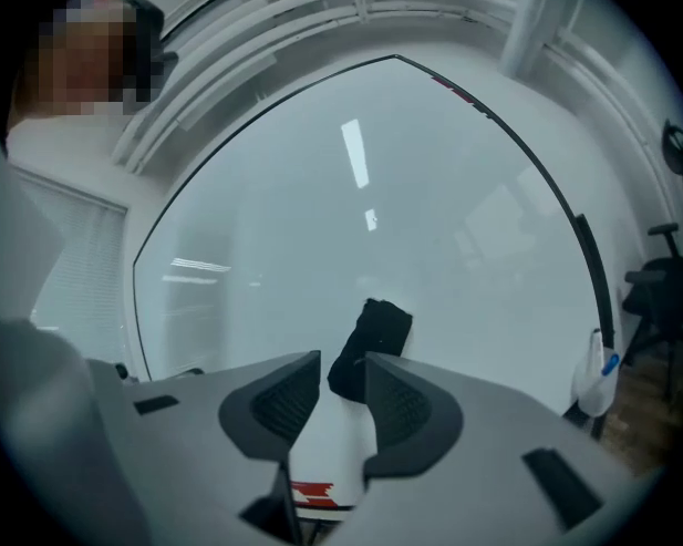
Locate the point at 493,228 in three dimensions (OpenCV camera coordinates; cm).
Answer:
(20.3, -5.9, 17.5)

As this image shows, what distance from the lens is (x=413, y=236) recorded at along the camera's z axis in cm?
20.2

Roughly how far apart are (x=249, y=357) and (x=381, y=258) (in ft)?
0.848

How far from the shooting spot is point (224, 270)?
0.273 m

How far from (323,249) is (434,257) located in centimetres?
14.5

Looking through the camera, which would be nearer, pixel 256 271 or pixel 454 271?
pixel 454 271

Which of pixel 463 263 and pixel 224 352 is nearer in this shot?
pixel 463 263

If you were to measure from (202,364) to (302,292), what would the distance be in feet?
0.989

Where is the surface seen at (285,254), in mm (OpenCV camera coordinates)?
(-85, -28, 243)

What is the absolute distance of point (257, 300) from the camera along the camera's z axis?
0.247 m

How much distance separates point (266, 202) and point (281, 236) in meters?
0.083

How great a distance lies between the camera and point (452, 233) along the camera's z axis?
19.0 centimetres

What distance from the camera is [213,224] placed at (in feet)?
0.986

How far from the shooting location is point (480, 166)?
0.189 m

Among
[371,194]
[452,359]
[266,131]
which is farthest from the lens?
[266,131]

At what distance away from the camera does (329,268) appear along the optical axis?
0.734 feet

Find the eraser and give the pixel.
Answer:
[371,346]

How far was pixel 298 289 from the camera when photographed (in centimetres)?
23.1
